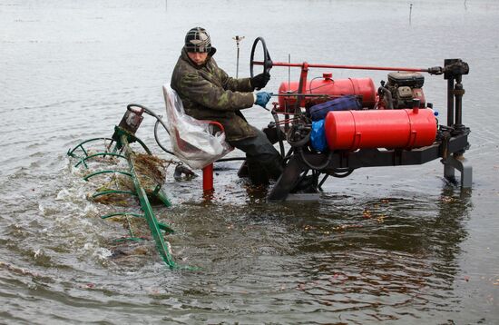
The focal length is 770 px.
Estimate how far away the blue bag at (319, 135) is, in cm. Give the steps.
Edge pixels: (316, 120), (319, 152)
Actual span ≈ 33.3 cm
Span in the image = √((319 - 316)² + (152 - 120)²) = 32 px
Depth = focal length × actual span / span in the image = 770 × 33.3 / 32 = 801.3 cm
